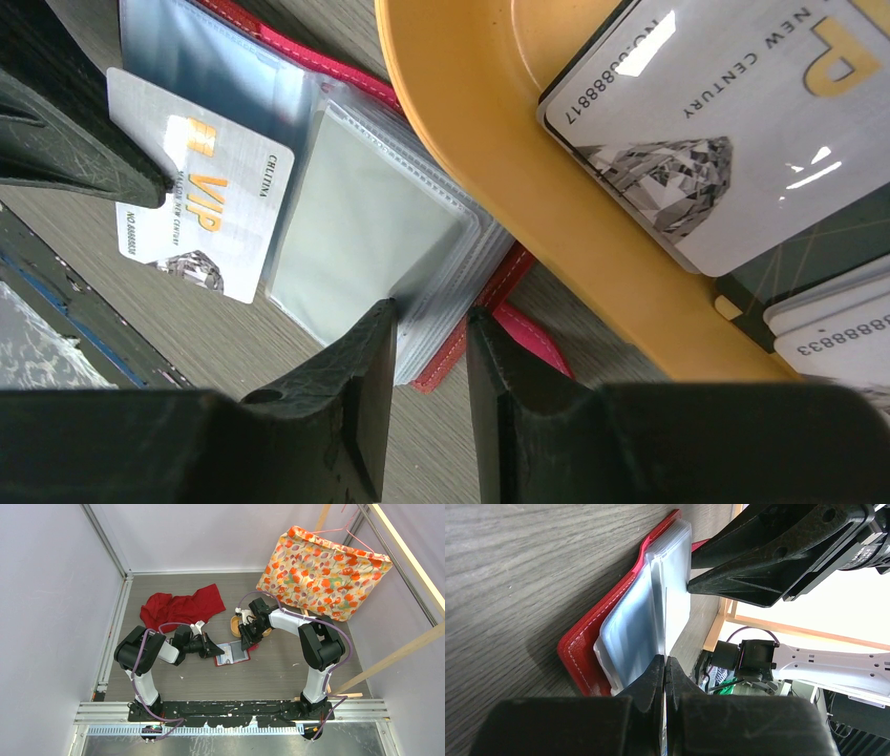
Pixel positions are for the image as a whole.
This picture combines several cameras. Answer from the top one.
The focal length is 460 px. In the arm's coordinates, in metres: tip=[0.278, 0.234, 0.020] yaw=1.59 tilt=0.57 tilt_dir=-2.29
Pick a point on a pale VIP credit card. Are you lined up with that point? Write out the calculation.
Pale VIP credit card: at (199, 199)
Spot straight below the gripper: (430, 312)
Error right in the picture ≈ -0.078 m
Error up in the picture ≈ 0.032 m
Picture right, in the arm's axes = (cos(yaw), sin(yaw)) = (cos(1.59), sin(1.59)) = (-0.019, 1.000)
Picture up, in the arm's axes = (-sin(yaw), cos(yaw)) = (-1.000, -0.019)
Move = error right × picture right + error up × picture up = -0.078 × (-0.019, 1.000) + 0.032 × (-1.000, -0.019) = (-0.031, -0.079) m
Goal = tip + move = (0.278, 0.234) + (-0.031, -0.079) = (0.247, 0.155) m
Length of the move = √((-0.031)² + (-0.079)²) = 0.085 m
Lined up (within 0.02 m)? 0.085 ≥ 0.02, so no
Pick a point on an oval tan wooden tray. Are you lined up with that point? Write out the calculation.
Oval tan wooden tray: at (493, 178)
Spot straight below the gripper: (430, 312)
Error right in the picture ≈ 0.029 m
Error up in the picture ≈ 0.059 m
Picture right, in the arm's axes = (cos(yaw), sin(yaw)) = (cos(1.59), sin(1.59)) = (-0.019, 1.000)
Picture up, in the arm's axes = (-sin(yaw), cos(yaw)) = (-1.000, -0.019)
Move = error right × picture right + error up × picture up = 0.029 × (-0.019, 1.000) + 0.059 × (-1.000, -0.019) = (-0.060, 0.028) m
Goal = tip + move = (0.278, 0.234) + (-0.060, 0.028) = (0.218, 0.262) m
Length of the move = √((-0.060)² + 0.028²) = 0.066 m
Lined up (within 0.02 m)? 0.066 ≥ 0.02, so no
